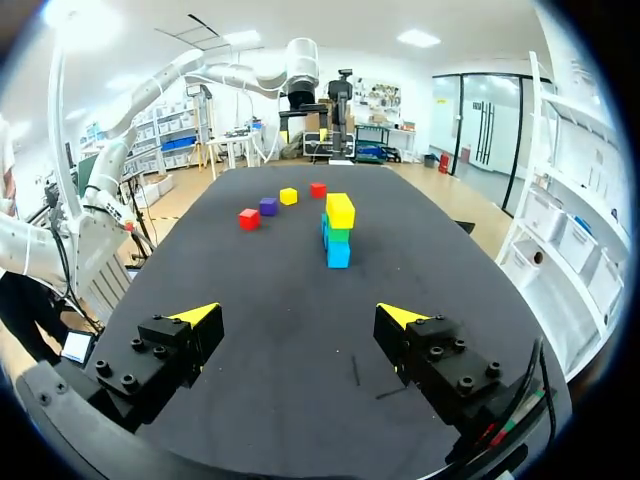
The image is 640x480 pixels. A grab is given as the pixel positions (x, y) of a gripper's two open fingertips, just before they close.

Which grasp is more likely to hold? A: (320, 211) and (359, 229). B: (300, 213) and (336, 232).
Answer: A

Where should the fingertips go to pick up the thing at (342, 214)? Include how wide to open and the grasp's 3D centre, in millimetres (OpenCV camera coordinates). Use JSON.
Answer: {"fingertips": [[321, 222], [357, 222]], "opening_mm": 53, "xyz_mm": [50, -15, 312]}

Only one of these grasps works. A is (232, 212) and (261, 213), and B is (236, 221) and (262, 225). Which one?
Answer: B

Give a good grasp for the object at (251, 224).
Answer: [[235, 220], [266, 224]]

